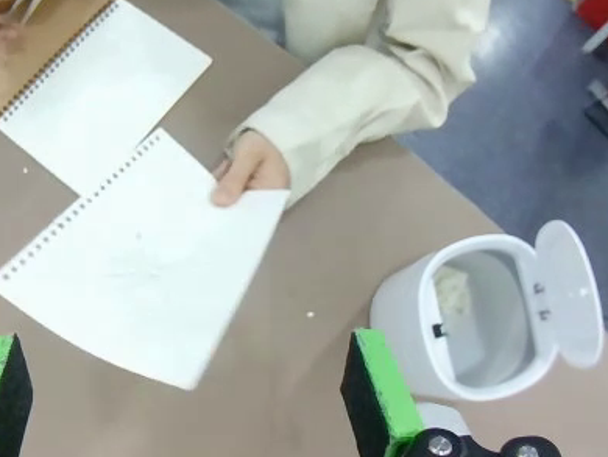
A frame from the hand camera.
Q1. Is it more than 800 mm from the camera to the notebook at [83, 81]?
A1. Nope

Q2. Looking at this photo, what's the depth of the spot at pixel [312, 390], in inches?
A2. Approximately 21.2 in

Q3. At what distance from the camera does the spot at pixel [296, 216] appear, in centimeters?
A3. Approximately 57.8 cm

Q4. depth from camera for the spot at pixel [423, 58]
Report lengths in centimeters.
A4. Approximately 54.7 cm

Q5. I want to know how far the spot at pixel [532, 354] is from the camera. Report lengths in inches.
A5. Approximately 18.2 in

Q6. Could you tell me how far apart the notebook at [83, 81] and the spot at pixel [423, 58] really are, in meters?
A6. Approximately 0.361 m

